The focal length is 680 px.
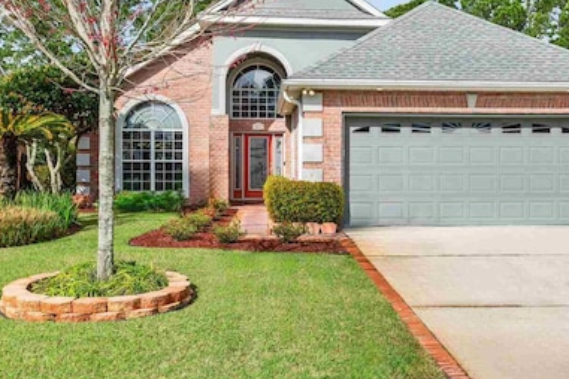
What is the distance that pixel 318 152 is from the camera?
13.1 metres

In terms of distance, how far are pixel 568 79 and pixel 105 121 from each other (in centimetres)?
991

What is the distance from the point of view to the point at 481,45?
14.4 m

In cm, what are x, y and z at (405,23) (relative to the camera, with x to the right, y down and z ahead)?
(274, -377, 1513)

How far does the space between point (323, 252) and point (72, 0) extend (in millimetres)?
5383

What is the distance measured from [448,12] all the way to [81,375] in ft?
43.5

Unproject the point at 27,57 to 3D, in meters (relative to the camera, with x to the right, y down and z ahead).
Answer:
(-13.67, -7.08, 37.03)

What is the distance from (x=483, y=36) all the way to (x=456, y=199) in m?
3.93

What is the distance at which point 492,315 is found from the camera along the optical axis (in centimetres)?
659

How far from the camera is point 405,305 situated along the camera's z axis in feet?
22.7

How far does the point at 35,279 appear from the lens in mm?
7215

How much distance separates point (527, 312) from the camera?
22.0 ft

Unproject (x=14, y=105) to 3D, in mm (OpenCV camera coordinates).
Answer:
(-6697, -2114, 17350)

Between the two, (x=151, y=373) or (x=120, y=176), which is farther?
(x=120, y=176)

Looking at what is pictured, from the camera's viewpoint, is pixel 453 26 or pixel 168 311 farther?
pixel 453 26

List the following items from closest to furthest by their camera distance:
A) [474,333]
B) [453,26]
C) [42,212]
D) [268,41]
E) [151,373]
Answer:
[151,373], [474,333], [42,212], [453,26], [268,41]

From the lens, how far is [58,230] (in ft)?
40.4

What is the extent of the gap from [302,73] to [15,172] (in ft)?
19.1

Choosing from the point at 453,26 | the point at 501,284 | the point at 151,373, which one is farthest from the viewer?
the point at 453,26

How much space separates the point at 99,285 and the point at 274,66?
1464cm

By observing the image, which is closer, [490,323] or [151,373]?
[151,373]

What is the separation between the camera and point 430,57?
45.3 feet

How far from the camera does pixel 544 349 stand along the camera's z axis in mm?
5474
